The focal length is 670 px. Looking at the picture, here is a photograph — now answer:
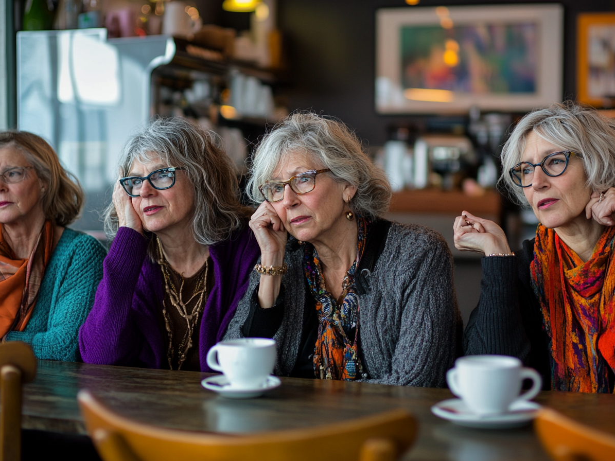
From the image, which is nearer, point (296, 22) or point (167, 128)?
point (167, 128)

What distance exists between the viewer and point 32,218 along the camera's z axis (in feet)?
7.50

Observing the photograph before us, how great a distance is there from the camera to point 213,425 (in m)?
1.19

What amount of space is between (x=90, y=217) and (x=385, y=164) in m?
2.66

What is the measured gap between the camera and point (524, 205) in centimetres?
212

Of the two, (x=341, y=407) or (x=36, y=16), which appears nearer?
(x=341, y=407)

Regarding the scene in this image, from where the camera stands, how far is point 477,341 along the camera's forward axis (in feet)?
5.74

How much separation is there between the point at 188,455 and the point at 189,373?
0.75m

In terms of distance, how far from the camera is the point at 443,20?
5.62m

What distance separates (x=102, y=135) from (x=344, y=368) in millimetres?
2142

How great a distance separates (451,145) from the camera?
5.37 meters

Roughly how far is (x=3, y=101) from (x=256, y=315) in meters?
2.15

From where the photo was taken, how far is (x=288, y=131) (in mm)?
1984

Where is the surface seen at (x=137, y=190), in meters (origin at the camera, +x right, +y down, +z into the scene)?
(-0.52, -0.12, 2.05)

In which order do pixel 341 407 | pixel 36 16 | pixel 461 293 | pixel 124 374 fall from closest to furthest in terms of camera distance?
pixel 341 407, pixel 124 374, pixel 36 16, pixel 461 293

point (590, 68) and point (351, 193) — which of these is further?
point (590, 68)

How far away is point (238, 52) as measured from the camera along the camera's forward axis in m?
4.69

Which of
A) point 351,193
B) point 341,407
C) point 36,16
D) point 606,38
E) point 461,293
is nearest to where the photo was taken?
point 341,407

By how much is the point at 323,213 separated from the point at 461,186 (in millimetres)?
3547

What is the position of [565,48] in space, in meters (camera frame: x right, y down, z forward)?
(2.10, -1.48, 5.46)

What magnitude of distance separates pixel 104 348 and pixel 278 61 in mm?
4012

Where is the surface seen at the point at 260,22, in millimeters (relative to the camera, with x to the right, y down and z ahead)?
(-372, -1634, 5307)

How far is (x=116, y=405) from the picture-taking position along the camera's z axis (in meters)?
1.33
